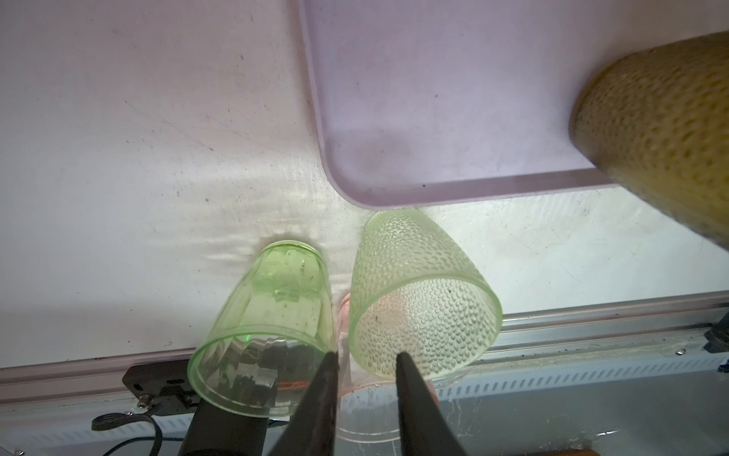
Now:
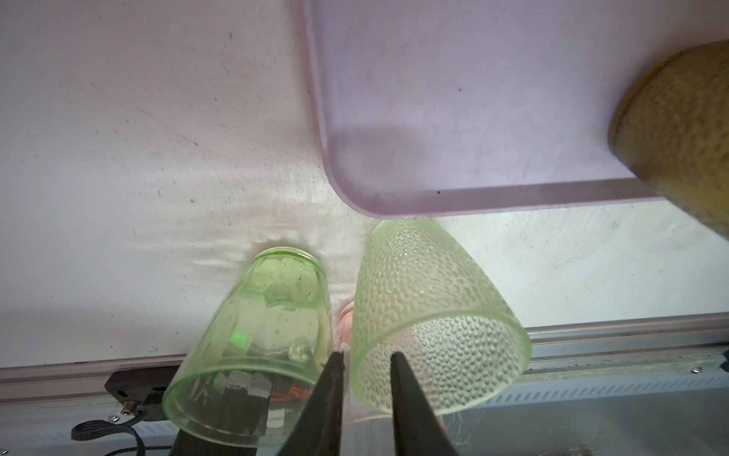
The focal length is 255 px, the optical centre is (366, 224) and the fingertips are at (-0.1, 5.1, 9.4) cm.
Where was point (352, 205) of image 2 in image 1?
[347, 198]
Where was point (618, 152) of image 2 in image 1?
[578, 145]
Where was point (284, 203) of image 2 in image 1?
[288, 199]
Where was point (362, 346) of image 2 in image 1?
[357, 310]
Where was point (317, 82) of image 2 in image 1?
[314, 93]
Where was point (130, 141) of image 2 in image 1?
[154, 149]
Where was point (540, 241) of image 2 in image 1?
[520, 229]
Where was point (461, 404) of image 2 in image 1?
[448, 369]
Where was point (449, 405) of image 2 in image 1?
[437, 371]
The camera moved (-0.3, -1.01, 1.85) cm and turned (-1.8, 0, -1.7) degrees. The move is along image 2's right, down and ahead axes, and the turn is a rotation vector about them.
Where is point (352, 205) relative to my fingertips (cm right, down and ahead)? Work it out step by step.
In image 1: (347, 198)
Lens distortion: small, but non-square pixels can throw off triangulation
Depth ≈ 13.3 cm
Right of the camera = (x - centre x) * depth / focal length = (352 - 366) * 13.3 / 255 = -0.7 cm
Down from the camera = (y - centre y) * depth / focal length = (205 - 224) * 13.3 / 255 = -1.0 cm
From the fingertips = (right, down, depth) - fingertips = (-0.7, -1.0, 13.3) - (-0.1, 5.1, 9.4) = (-0.6, -6.1, 3.9) cm
Would closing now pinch that exact spot? no
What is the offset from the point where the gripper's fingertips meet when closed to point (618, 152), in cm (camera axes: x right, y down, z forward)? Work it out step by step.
In image 1: (578, 145)
Lens distortion: small
Corrected for the turn = (578, 145) rotated by (1.8, 0, 1.7) degrees = (582, 143)
Shift in x = 582 - 618 = -36 px
Pixels from centre = 582 - 366 = 216 px
Depth = (focal length * move right - pixels from centre * move ahead) / shift = (255 * (-0.3) - 216 * 1.85) / (-36) = (-76.5 - 399.6) / (-36) = -476.1 / (-36) = 13.2 cm
Right of the camera ≈ 13.1 cm
Down from the camera ≈ -3.5 cm
From the fingertips = (right, down, depth) - fingertips = (13.1, -3.5, 13.2) - (-0.1, 5.1, 9.4) = (13.2, -8.6, 3.8) cm
Would closing now pinch that exact spot? no
